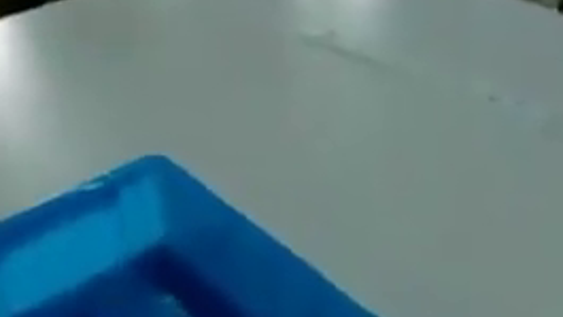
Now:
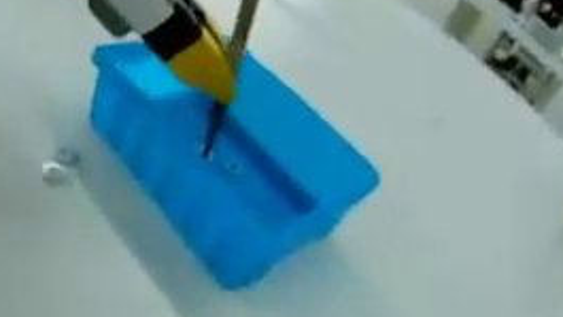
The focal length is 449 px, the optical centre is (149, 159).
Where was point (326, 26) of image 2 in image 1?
[363, 62]
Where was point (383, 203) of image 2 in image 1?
out of view
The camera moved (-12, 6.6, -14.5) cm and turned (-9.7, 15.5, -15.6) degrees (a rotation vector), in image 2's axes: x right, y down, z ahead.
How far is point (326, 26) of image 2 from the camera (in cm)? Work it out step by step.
In image 1: (363, 62)
Lens distortion: too large to triangulate
Estimated depth ≈ 58.6 cm
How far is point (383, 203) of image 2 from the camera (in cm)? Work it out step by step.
In image 1: out of view, so can't triangulate
Estimated depth ≈ 32.5 cm
